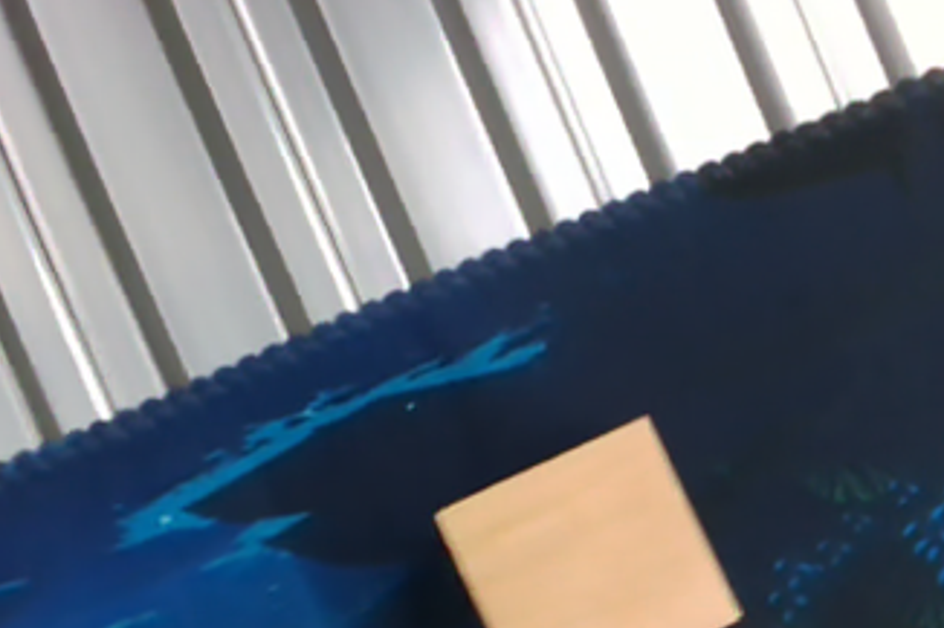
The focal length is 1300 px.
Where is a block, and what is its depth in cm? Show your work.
Position in the image: (577, 545)
Opposite edges: (480, 617), (695, 516)
Apparent span = √((695 − 480)² + (617 − 516)²) = 238 px
Real span ≈ 6.2 cm
Distance from the camera = focal length × real span / apparent span = 1300 × 6.2 / 238 = 33.9 cm
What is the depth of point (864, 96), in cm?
41.0
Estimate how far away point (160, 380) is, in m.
0.399
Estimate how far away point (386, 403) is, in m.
0.401
